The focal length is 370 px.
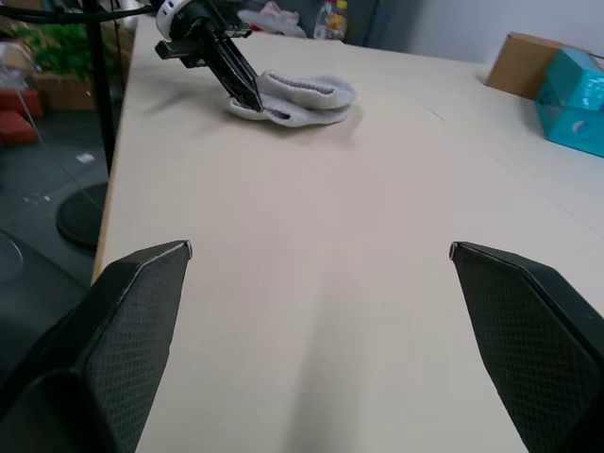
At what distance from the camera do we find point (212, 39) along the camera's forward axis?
13.68 inches

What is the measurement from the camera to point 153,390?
74mm

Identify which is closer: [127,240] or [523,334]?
[523,334]

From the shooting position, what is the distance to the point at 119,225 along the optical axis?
0.225 metres

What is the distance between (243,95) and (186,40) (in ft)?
0.237

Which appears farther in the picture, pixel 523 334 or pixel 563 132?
pixel 563 132

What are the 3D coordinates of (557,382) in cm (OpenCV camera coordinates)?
(4.3, 2.7, 6.1)

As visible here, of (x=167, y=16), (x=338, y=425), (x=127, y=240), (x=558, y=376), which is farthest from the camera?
(x=167, y=16)

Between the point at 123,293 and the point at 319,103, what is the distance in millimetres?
341

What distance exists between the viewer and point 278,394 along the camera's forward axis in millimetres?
155

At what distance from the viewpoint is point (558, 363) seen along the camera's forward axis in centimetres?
6.1

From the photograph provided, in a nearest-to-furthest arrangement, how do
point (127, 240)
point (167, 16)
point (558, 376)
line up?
point (558, 376) → point (127, 240) → point (167, 16)

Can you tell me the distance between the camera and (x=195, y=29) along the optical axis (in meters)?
0.345

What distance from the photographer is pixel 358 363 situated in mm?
171

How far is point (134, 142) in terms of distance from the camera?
306 mm

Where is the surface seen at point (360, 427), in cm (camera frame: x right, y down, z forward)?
(2.5, 8.4, 15.0)

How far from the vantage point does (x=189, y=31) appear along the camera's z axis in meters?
0.346

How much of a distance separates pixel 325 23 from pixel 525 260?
4.111 feet

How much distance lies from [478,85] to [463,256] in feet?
2.226

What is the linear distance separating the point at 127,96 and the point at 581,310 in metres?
0.405

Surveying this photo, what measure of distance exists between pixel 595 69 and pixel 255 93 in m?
0.442

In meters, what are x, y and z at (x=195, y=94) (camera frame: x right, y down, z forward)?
(-0.111, -0.135, 0.388)
